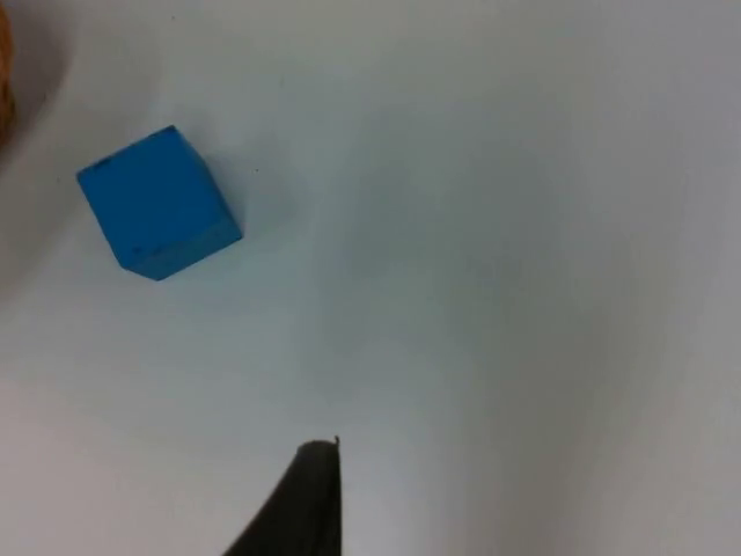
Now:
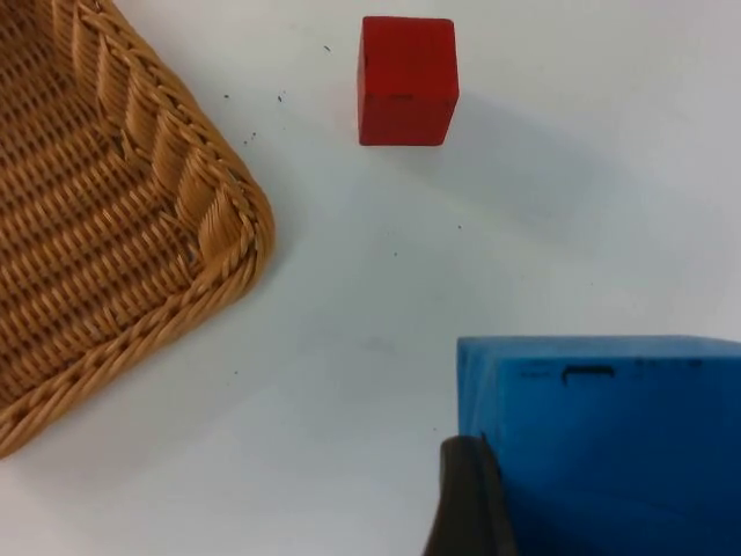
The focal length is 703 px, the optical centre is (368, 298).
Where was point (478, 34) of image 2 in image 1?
out of view
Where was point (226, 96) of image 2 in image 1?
out of view
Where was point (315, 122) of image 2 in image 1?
out of view
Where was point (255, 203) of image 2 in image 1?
out of view
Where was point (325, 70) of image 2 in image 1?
out of view
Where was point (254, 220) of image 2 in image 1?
out of view
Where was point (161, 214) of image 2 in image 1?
out of view
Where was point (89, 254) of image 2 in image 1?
out of view
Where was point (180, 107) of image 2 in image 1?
out of view
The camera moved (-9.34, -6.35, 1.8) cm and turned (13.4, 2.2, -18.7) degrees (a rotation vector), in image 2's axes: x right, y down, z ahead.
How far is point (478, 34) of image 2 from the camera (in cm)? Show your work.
Same point in image 1: out of view, so can't triangulate
Estimated depth ≈ 43.8 cm
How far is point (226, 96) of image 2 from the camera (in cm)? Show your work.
Same point in image 1: out of view, so can't triangulate
Estimated depth ≈ 40.8 cm
